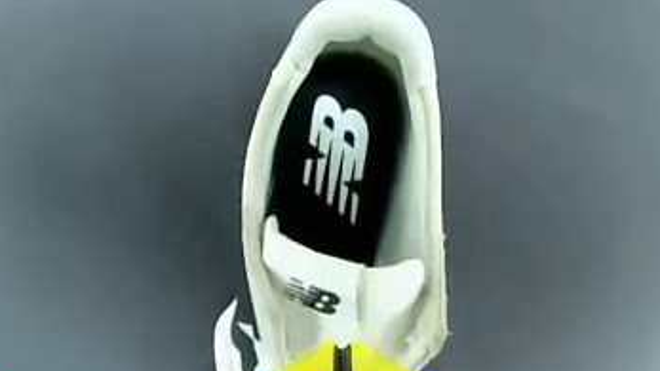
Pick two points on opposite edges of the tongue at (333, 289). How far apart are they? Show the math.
Physical size ≈ 4.8 cm
Edge pixels: (269, 271), (408, 312)
Size in pixels = √((408 - 269)² + (312 - 271)²) = 145 px
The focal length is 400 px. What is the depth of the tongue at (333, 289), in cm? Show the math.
Distance from the camera = focal length · physical size / size in pixels = 400 · 4.8 / 145 = 13.2 cm
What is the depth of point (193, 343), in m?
0.23
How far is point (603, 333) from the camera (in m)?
0.25
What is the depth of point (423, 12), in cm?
23.9
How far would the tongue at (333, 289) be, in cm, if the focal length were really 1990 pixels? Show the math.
Distance from the camera = focal length · physical size / size in pixels = 1990 · 4.8 / 145 = 65.9 cm
